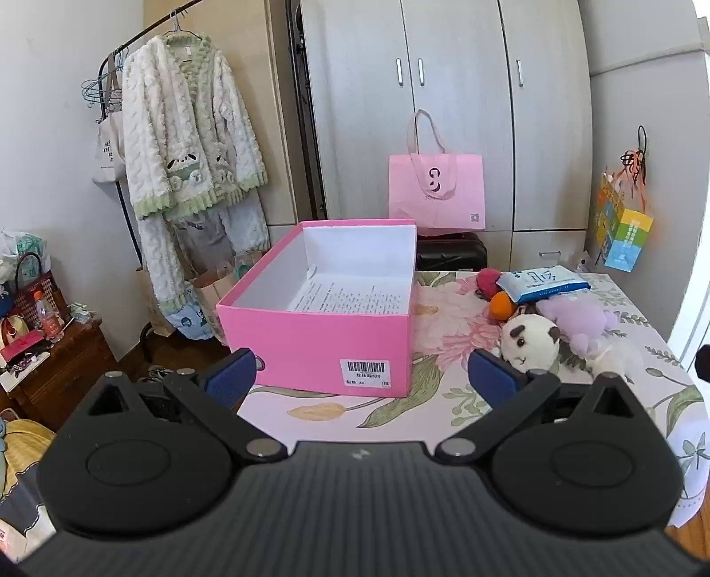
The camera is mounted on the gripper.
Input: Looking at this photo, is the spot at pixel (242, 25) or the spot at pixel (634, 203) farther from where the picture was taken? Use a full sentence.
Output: Between the spot at pixel (242, 25) and the spot at pixel (634, 203), the more distant from the lens is the spot at pixel (242, 25).
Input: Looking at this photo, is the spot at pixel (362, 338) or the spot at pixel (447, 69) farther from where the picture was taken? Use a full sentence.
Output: Between the spot at pixel (362, 338) and the spot at pixel (447, 69), the more distant from the lens is the spot at pixel (447, 69).
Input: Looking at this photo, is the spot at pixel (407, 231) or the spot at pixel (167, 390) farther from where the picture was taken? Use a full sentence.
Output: Between the spot at pixel (407, 231) and the spot at pixel (167, 390), the more distant from the lens is the spot at pixel (407, 231).
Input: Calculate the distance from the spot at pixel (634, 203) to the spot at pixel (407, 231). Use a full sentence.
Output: A string stretched from the spot at pixel (634, 203) to the spot at pixel (407, 231) would measure 710 millimeters.
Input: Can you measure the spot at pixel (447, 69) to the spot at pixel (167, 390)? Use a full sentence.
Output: The spot at pixel (167, 390) lies at a distance from the spot at pixel (447, 69) of about 1179 millimeters.
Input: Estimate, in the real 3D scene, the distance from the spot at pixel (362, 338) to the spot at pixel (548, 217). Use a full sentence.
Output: In the real scene, the spot at pixel (362, 338) and the spot at pixel (548, 217) are separated by 1115 millimeters, point to point.
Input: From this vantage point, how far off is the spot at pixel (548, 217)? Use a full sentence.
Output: The scene depth at the spot at pixel (548, 217) is 1109 millimeters.
